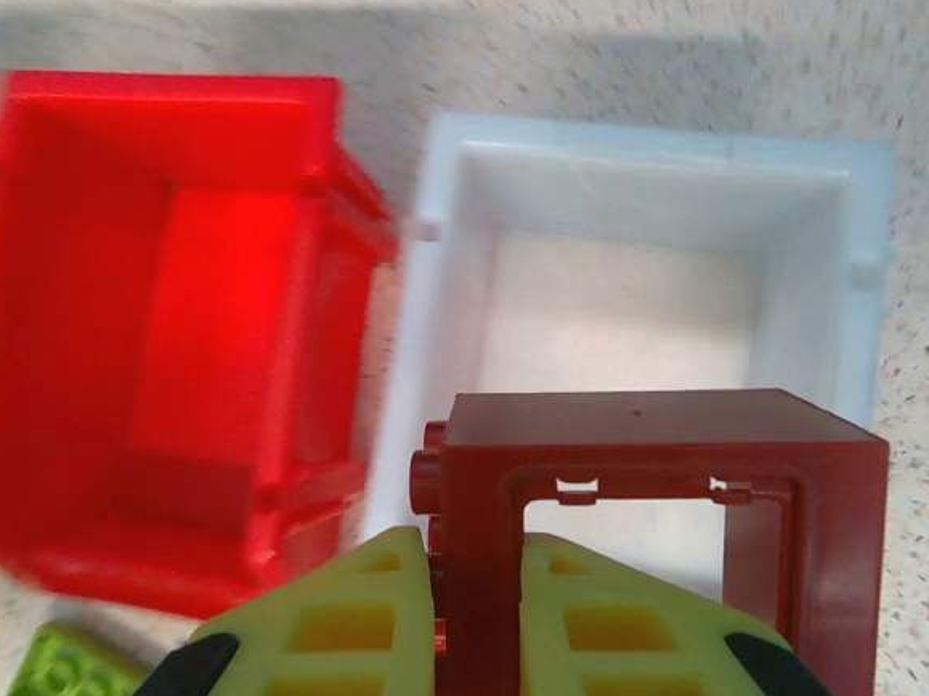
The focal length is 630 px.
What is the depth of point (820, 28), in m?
0.240
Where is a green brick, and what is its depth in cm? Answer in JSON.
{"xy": [73, 672], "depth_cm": 24.4}
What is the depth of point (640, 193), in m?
0.185
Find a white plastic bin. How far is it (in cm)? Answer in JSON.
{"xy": [586, 255], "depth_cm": 24.1}
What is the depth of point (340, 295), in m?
0.214
